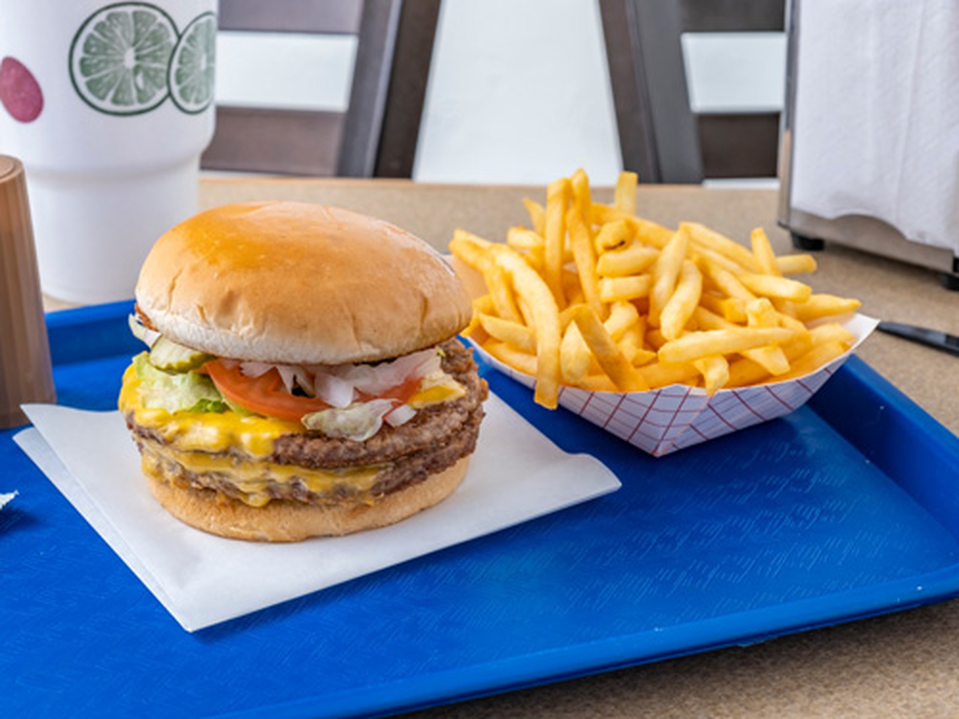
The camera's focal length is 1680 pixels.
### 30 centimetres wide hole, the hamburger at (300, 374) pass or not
Yes.

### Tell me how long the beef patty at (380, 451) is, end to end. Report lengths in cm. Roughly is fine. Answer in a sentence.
End to end, the beef patty at (380, 451) spans about 11 centimetres.

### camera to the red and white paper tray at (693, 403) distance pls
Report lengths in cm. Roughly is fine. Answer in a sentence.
Along the camera's viewing axis, the red and white paper tray at (693, 403) is 61 centimetres out.

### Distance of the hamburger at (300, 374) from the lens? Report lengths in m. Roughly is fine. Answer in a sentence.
Looking through the camera, the hamburger at (300, 374) is about 0.57 metres away.

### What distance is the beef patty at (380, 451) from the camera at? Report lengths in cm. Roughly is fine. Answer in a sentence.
The distance from the camera to the beef patty at (380, 451) is 56 centimetres.

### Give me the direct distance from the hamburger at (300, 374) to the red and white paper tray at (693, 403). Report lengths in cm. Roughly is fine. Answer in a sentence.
The distance of the hamburger at (300, 374) from the red and white paper tray at (693, 403) is about 14 centimetres.

